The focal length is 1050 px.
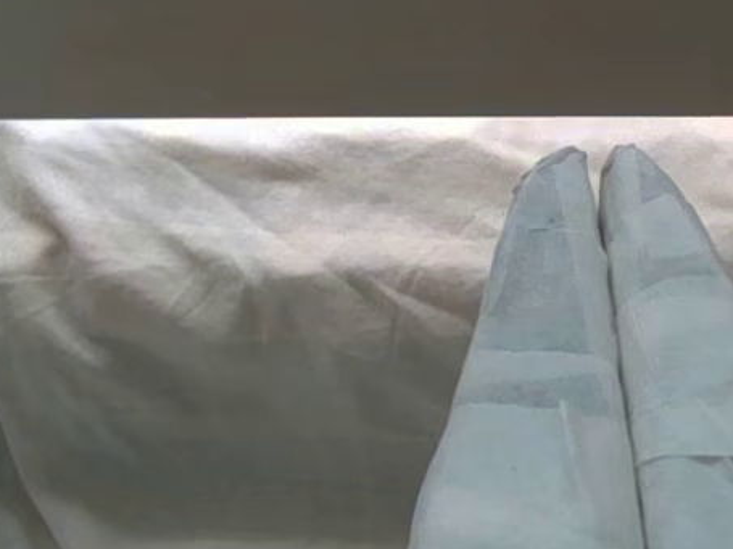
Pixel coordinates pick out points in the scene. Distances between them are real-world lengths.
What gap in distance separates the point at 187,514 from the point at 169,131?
262 millimetres

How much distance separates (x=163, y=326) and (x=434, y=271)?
7.12 inches

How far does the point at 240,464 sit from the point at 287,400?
63 mm

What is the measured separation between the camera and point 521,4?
0.366 metres

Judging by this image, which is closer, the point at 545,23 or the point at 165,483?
the point at 545,23

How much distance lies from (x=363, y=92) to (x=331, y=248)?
11.03 inches

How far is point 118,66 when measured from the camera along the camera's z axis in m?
0.414

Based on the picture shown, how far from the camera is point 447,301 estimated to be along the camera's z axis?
65.8 centimetres

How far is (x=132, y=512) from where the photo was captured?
0.753m

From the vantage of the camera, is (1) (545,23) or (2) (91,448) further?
(2) (91,448)

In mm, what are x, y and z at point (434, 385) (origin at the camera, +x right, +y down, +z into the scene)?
(45, 71, 673)

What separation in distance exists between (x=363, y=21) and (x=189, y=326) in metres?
0.360

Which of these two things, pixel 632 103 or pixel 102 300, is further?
pixel 102 300

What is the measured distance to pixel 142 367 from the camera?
717 mm

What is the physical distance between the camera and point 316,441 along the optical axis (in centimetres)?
71.4

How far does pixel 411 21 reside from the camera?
378 mm

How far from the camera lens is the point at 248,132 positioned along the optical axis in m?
0.715

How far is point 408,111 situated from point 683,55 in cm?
10.8

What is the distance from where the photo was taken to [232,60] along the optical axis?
0.404 metres

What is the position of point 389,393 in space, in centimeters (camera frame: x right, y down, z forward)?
(1.7, 7.7, 68.6)

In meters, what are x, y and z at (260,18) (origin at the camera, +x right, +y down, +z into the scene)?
(-0.037, -0.093, 0.386)
